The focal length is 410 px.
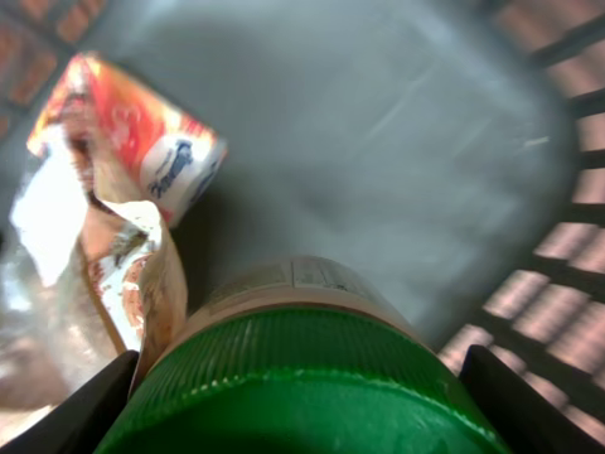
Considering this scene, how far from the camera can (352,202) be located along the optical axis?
21.5 cm

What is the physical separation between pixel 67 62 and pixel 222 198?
98 millimetres

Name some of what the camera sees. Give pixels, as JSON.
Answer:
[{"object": "green-lidded jar", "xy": [303, 360]}]

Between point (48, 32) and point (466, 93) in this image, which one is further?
point (466, 93)

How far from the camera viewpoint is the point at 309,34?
0.677ft

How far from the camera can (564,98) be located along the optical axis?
0.640ft

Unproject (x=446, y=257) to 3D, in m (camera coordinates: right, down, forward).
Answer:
(0.076, 0.016, 0.216)

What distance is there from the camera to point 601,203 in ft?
0.608

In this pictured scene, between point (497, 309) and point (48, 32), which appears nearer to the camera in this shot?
point (48, 32)

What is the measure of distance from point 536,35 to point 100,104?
0.639 feet

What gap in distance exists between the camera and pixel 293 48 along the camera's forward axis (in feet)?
0.678

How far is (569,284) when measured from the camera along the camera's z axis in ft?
0.572

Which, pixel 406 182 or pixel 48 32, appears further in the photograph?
pixel 406 182

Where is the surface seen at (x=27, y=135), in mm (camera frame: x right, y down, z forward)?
(-137, -45, 198)

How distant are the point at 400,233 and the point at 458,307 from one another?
0.160 ft

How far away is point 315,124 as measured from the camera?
210 millimetres

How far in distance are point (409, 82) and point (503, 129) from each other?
5.4cm

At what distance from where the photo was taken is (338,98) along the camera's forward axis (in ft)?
0.688
